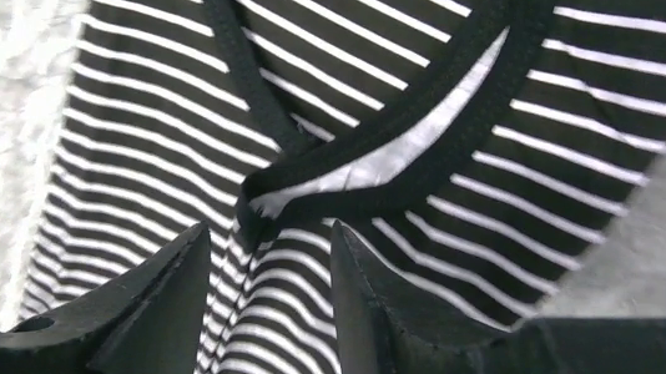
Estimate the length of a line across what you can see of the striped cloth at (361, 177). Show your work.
True span ≈ 23.1 cm
Endpoints: (51, 177), (645, 177)
Span in pixels = 645 − 51 = 594 px
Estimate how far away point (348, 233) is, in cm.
13.2
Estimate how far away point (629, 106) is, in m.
0.140
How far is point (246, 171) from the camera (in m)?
0.190
